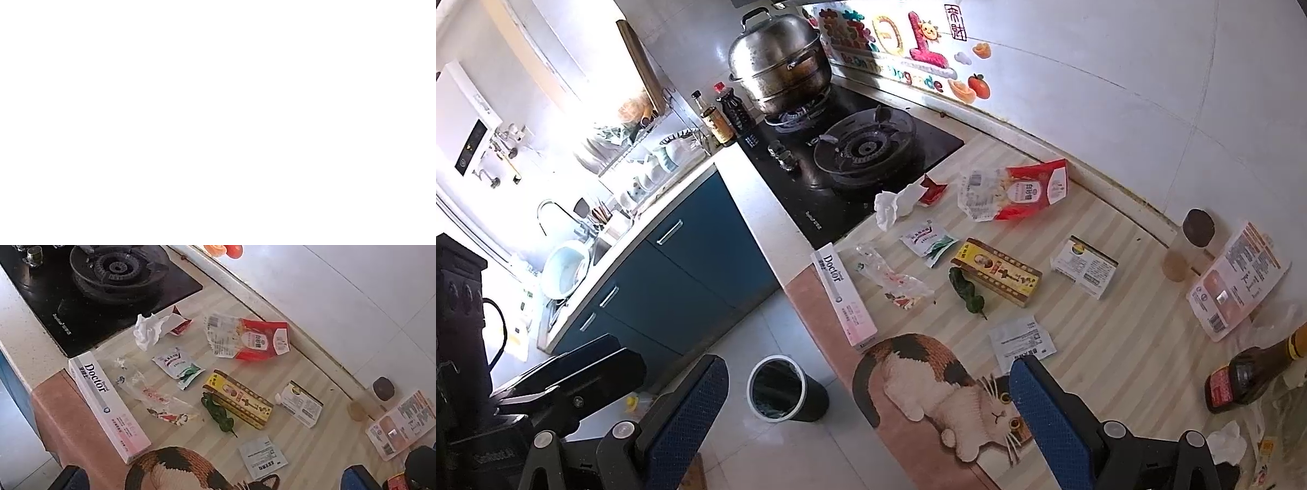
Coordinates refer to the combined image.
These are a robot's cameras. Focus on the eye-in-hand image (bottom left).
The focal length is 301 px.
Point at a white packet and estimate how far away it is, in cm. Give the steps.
Position in the image: (262, 457)
Edges: (254, 439), (271, 474)
Size in pixels = √((271 − 254)² + (474 − 439)²) = 39 px
Physical size ≈ 7.1 cm
Distance from the camera = focal length × physical size ÷ size in pixels = 301 × 7.1 ÷ 39 = 54.8 cm
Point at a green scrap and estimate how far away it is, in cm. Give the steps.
Position in the image: (219, 414)
Edges: (202, 396), (235, 433)
Size in pixels = √((235 − 202)² + (433 − 396)²) = 50 px
Physical size ≈ 9.0 cm
Distance from the camera = focal length × physical size ÷ size in pixels = 301 × 9.0 ÷ 50 = 54.2 cm
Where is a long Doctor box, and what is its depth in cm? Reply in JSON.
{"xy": [109, 406], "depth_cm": 45.2}
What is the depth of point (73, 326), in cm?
54.9
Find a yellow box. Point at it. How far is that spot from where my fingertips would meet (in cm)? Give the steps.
Where the fingertips would meet: at (212, 453), depth ≈ 13.1 cm
Yellow box: at (241, 399), depth ≈ 56.5 cm
Forward = object depth − fingertip depth = 56.5 − 13.1 = 43.4 cm
Right of the fingertips ≈ 5.3 cm
Down from the fingertips ≈ 1.1 cm
Total distance = √(forward² + right² + down²) = √(43.4² + 5.3² + 1.1²) = 43.7 cm
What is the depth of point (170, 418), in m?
0.503
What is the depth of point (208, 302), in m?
0.714
